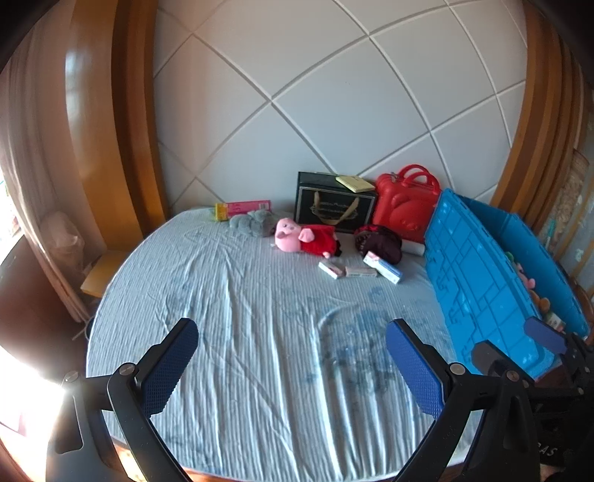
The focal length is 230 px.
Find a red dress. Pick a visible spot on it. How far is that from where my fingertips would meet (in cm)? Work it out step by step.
Where the fingertips would meet: at (292, 312), depth ≈ 13.1 cm
Red dress: at (325, 243), depth ≈ 70.3 cm
Ahead = object depth - fingertip depth = 70.3 - 13.1 = 57.2 cm
Right of the fingertips ≈ 9.9 cm
Down from the fingertips ≈ -6.4 cm
Distance = √(ahead² + right² + down²) = √(57.2² + 9.9² + (-6.4)²) = 58.4 cm
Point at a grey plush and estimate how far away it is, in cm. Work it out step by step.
Position in the image: (256, 223)
Edges: (253, 211), (253, 236)
Size in the image = 236 - 211 = 25 px
Actual size ≈ 9.0 cm
Depth = focal length × actual size / size in the image = 230 × 9.0 / 25 = 82.8 cm
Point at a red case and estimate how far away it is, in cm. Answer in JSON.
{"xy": [407, 203], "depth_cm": 71.7}
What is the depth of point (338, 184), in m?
0.762
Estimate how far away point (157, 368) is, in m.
0.070
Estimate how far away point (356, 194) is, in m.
0.748
